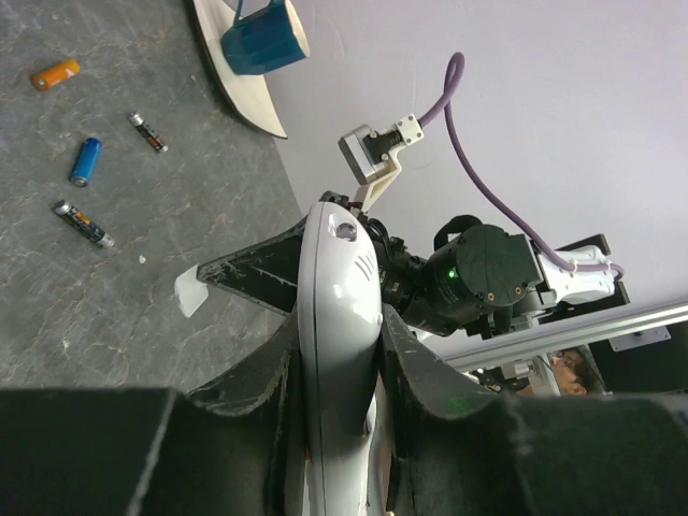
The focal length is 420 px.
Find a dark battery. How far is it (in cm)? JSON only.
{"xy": [75, 217], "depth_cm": 27.1}
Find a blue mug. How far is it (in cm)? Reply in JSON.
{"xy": [263, 42], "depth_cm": 59.1}
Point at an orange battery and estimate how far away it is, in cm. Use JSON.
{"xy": [60, 72], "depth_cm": 29.3}
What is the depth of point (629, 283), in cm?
79.8
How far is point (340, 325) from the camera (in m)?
0.10
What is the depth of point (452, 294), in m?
0.28
